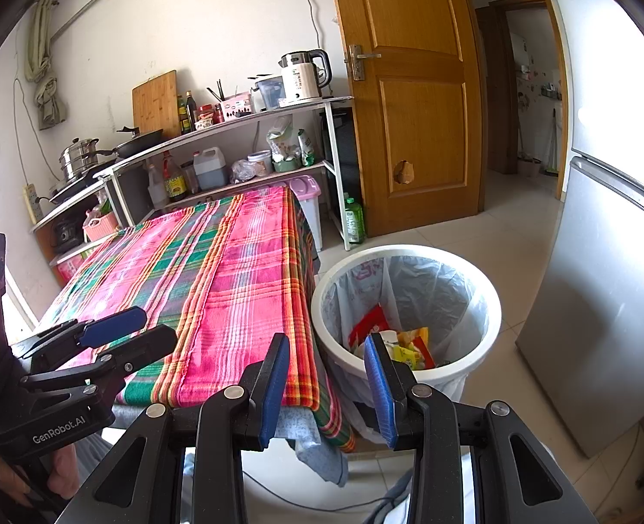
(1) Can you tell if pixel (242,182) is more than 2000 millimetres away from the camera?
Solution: no
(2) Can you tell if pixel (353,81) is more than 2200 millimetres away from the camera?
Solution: no
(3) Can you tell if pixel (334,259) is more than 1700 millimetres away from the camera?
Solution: no
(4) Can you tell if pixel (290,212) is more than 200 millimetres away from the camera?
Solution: yes
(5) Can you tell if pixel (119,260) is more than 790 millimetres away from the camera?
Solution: no
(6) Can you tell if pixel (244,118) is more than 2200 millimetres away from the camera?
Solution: no
